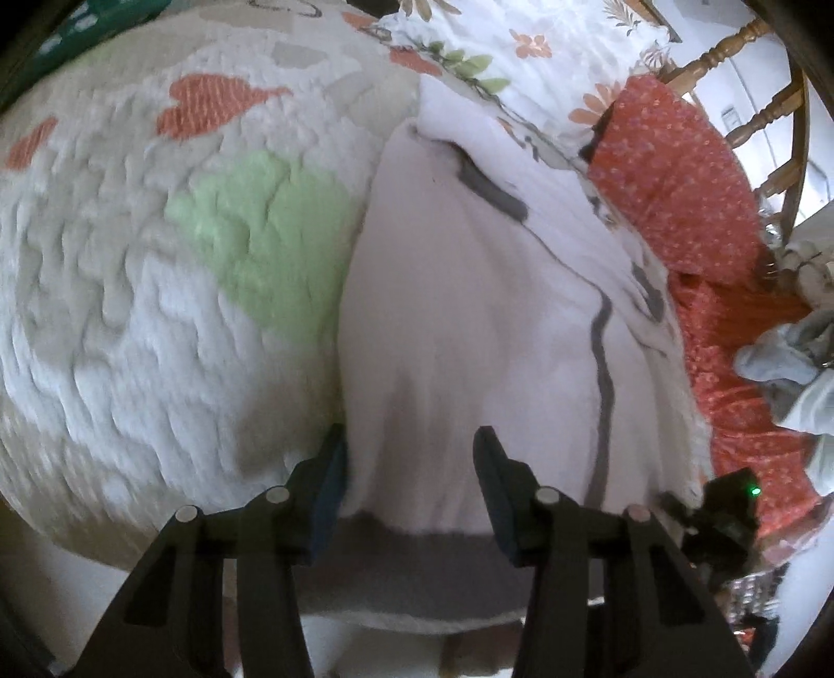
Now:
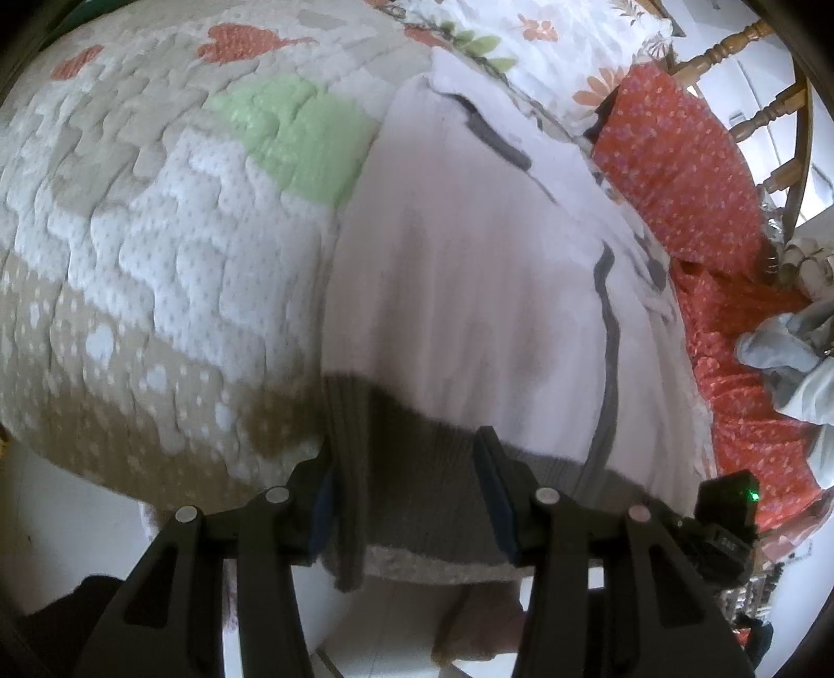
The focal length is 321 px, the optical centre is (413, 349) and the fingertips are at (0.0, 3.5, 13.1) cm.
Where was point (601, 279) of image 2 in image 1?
[598, 336]
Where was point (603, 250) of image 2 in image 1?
[600, 303]
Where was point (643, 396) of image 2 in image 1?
[636, 448]
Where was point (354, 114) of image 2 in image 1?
[334, 195]
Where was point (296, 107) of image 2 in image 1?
[266, 202]
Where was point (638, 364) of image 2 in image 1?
[632, 417]
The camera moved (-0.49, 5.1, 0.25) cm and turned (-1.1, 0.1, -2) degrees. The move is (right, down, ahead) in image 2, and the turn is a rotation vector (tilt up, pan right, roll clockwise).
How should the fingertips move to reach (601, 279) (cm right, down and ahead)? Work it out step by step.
Match in image 1: (598, 336)
Lens distortion: too large to triangulate
Depth ≈ 24.2 cm
Right of the camera ≈ 16.5 cm
Down from the camera ≈ -6.2 cm
From the fingertips = (right, down, depth) - fingertips = (16.5, -6.2, 24.2) - (0.0, 3.5, 13.1) = (16.5, -9.7, 11.1) cm
If I closed now, would that point be between the fingertips? no
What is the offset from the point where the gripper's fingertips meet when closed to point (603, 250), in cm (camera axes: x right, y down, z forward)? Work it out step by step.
Match in image 1: (600, 303)
Lens distortion: too large to triangulate
Depth ≈ 26.4 cm
Right of the camera ≈ 18.6 cm
Down from the camera ≈ -9.7 cm
From the fingertips = (right, down, depth) - fingertips = (18.6, -9.7, 26.4) - (0.0, 3.5, 13.1) = (18.6, -13.2, 13.3) cm
If I closed now, would that point be between the fingertips? no
